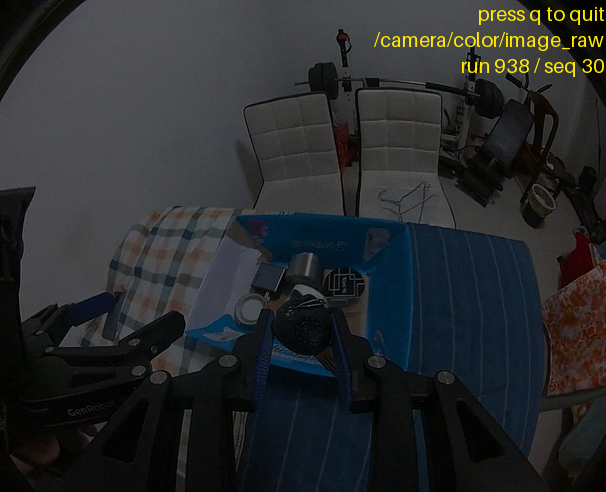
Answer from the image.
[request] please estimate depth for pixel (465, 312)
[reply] 361 mm.
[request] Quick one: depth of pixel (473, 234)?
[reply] 439 mm.
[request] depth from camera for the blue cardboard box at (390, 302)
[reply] 344 mm.
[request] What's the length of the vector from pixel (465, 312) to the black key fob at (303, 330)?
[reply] 411 mm.
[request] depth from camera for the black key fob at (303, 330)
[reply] 111 mm.
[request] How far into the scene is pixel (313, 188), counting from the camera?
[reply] 1083 mm.
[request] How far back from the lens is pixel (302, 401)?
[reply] 345 mm.
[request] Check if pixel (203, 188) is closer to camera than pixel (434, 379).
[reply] No.
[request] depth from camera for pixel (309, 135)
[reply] 975 mm.
